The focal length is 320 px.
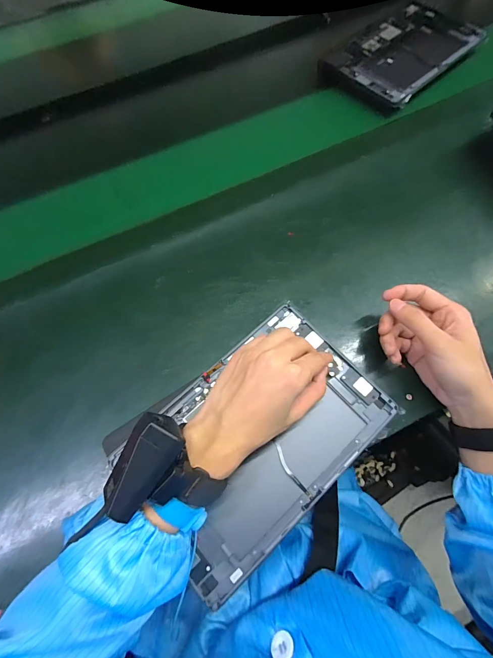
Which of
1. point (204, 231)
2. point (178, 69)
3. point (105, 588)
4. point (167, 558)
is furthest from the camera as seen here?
point (178, 69)

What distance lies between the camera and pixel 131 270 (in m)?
0.43

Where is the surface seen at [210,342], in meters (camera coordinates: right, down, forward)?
(-0.044, 0.017, 0.393)

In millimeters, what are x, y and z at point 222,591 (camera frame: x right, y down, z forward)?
(-21, 231, 279)

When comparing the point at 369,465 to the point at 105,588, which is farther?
the point at 369,465

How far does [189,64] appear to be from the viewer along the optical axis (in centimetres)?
60.4

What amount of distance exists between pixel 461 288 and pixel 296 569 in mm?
393

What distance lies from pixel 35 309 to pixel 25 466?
0.621 ft

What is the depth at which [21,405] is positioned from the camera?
0.37 metres

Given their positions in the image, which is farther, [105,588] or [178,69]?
[178,69]

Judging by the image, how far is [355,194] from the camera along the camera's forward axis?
0.46 m

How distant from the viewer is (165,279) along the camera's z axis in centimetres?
42.6

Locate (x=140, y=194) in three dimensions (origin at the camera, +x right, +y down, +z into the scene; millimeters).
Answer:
(-166, -211, 497)

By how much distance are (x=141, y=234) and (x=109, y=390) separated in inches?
8.69

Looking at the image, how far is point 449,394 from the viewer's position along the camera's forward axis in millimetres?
321

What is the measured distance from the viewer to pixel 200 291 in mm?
419

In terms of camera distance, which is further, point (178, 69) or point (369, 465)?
point (369, 465)

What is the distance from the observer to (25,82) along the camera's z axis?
0.78 m

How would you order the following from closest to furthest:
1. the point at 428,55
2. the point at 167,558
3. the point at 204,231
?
the point at 167,558
the point at 204,231
the point at 428,55

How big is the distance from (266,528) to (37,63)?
109.1cm

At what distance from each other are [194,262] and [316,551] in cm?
38.9

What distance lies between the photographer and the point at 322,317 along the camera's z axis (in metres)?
0.40

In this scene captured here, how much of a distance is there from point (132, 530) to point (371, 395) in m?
0.25
